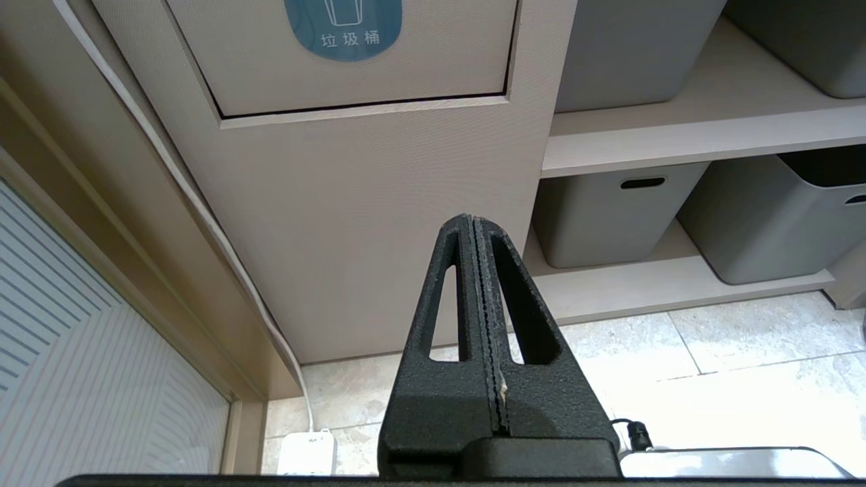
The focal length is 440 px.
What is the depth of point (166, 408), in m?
0.566
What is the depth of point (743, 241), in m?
0.869
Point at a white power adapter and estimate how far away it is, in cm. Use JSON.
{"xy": [301, 453], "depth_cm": 78.5}
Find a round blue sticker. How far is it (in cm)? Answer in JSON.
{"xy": [344, 30], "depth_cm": 40.2}
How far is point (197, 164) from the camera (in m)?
0.479
